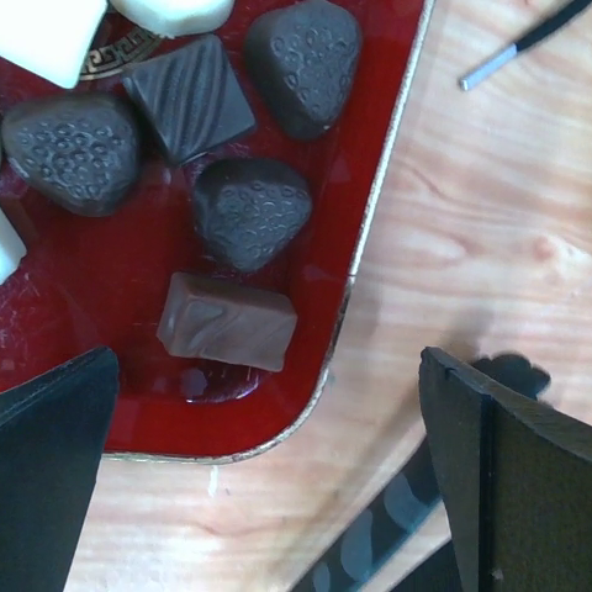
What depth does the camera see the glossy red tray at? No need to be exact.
0.16 metres.

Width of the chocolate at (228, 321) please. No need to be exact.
0.02 metres.

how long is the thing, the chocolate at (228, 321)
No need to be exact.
0.03 metres.

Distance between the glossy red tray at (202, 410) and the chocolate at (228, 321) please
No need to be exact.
0.04 metres.

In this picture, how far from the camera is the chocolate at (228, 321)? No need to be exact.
0.14 metres.

